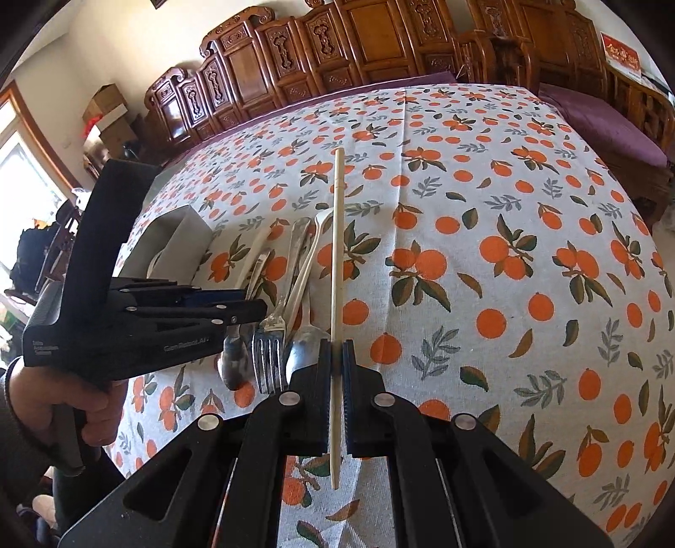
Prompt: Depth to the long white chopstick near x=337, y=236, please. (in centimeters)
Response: ~13.4 centimetres

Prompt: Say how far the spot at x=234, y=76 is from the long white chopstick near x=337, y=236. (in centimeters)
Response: ~155.7 centimetres

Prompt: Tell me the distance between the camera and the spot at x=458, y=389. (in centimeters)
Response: ~13.4 centimetres

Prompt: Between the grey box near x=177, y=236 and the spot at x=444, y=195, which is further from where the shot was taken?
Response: the grey box near x=177, y=236

